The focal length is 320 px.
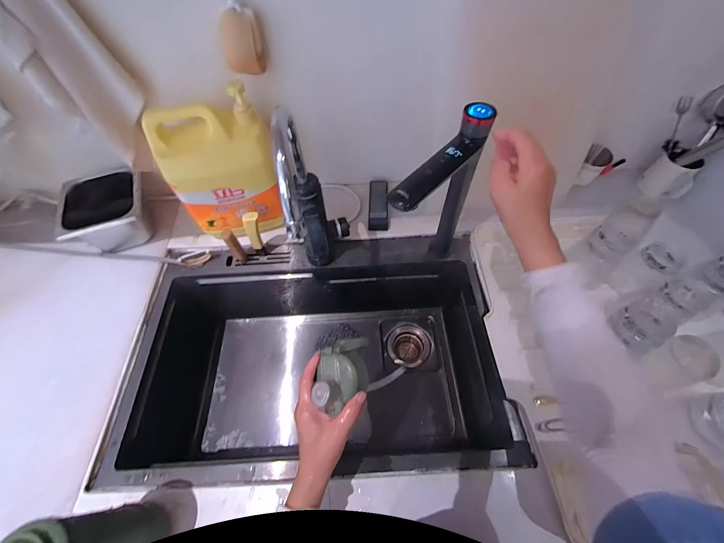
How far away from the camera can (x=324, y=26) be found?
0.615 m

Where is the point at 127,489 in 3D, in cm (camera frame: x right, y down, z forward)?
(-35.1, 32.6, 47.2)

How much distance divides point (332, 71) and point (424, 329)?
63.7 centimetres

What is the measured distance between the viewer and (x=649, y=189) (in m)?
0.736

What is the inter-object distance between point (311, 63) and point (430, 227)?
417 mm

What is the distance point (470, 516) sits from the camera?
1.440 ft

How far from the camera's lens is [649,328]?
1.408ft

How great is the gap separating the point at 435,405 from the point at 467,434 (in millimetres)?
84

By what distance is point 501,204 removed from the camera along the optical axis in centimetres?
34.5

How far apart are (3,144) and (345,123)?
0.660 metres

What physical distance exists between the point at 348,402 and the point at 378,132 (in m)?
0.599

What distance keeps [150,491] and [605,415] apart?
0.596m

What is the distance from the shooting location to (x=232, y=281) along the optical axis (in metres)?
0.695

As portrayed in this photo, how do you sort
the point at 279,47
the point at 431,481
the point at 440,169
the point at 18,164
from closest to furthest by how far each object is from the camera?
1. the point at 440,169
2. the point at 431,481
3. the point at 279,47
4. the point at 18,164

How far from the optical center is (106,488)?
47.2 cm

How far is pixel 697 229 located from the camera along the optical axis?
71.2 cm

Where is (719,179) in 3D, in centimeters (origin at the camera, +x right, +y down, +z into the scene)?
(76.3, -19.6, 67.3)

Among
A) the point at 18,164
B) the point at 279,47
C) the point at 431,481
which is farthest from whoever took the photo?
the point at 18,164

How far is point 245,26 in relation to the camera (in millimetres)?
465

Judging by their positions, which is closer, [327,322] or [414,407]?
[414,407]

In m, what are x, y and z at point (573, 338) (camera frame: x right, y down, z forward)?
(0.207, 0.066, 0.309)

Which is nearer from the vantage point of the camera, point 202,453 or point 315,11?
point 315,11
